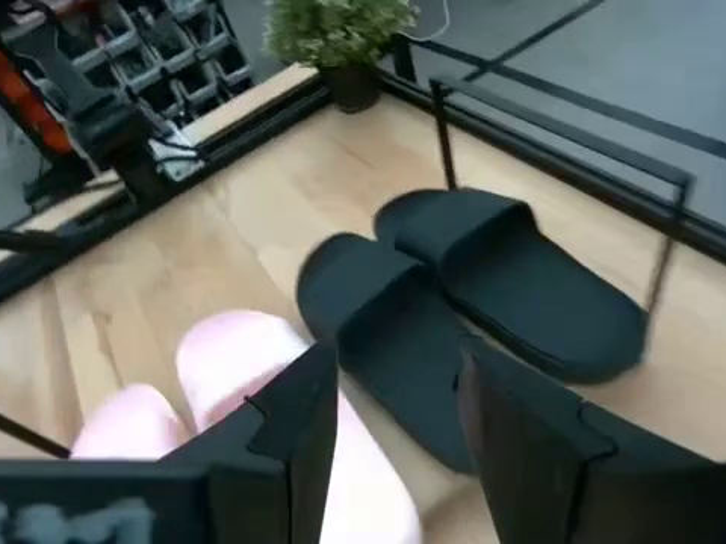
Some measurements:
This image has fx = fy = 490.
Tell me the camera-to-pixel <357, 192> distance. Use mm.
approx. 583 mm
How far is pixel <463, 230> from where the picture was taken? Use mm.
approx. 362 mm
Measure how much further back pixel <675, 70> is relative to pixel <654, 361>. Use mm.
approx. 1729 mm
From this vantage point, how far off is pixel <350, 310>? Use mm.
approx. 342 mm
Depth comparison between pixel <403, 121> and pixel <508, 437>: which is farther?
pixel <403, 121>
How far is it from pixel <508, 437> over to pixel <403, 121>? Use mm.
approx. 620 mm
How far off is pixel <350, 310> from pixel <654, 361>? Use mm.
approx. 229 mm
